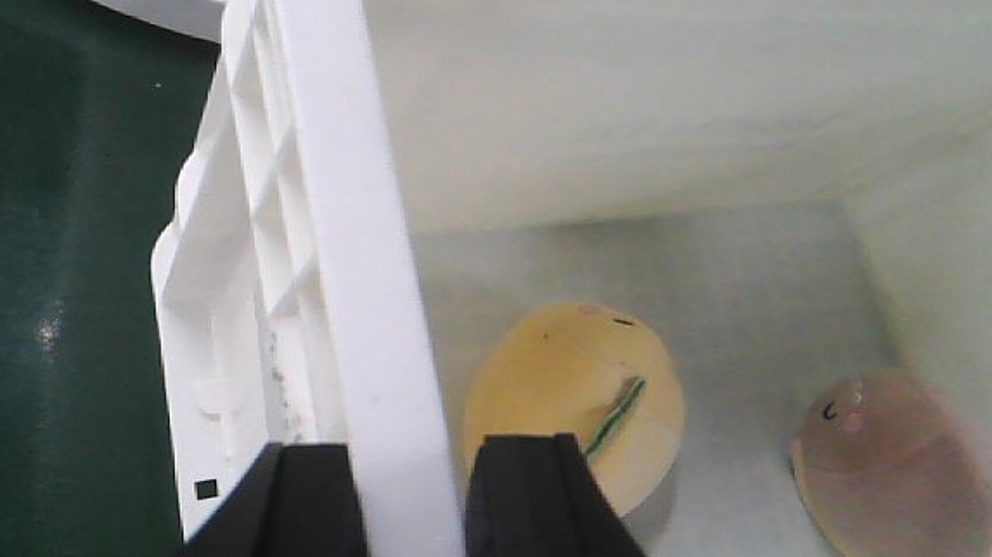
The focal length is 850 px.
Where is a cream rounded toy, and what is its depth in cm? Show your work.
Location: (586, 371)
Opposite edges: (480, 371), (681, 431)
Apparent size = √((681 - 480)² + (431 - 371)²) = 210 px
Actual size ≈ 8.0 cm
Distance = focal length · actual size / apparent size = 850 · 8.0 / 210 = 32.4 cm
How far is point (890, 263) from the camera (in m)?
0.459
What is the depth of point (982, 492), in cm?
34.6
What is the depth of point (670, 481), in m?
0.377
